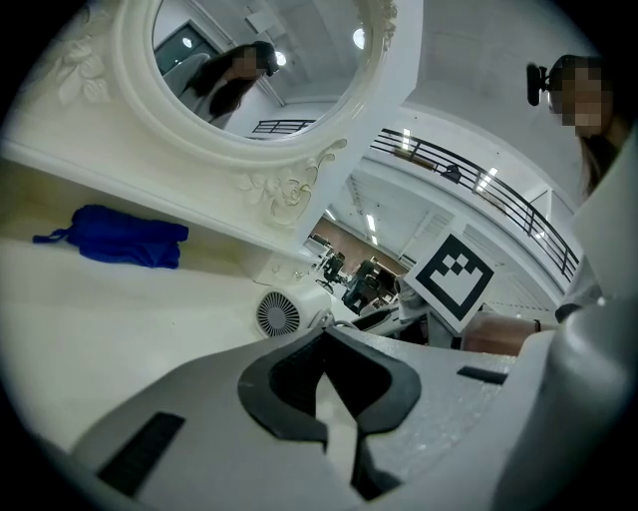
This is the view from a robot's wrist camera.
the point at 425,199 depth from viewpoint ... 199.6 centimeters.
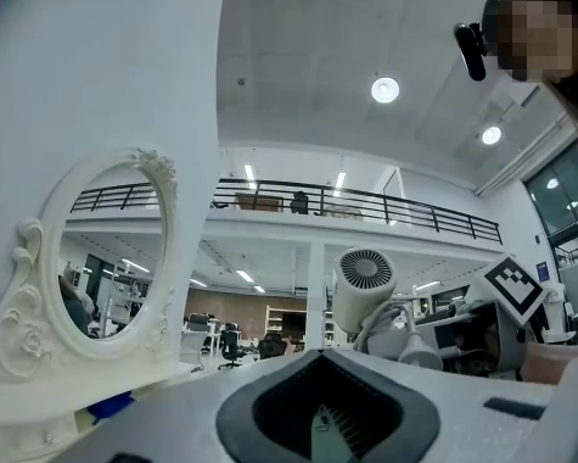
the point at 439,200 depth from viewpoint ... 379.1 centimeters.
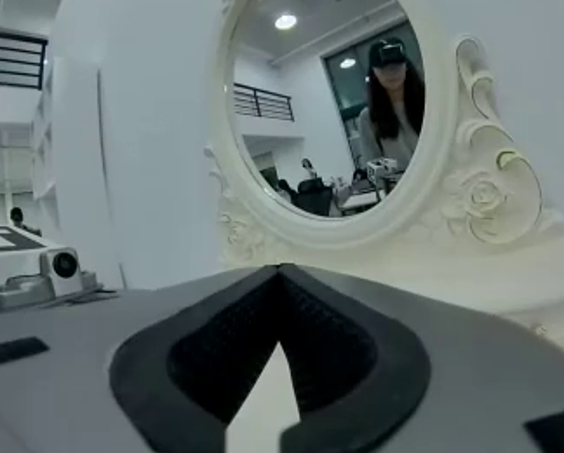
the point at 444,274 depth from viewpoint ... 40.1 centimeters.
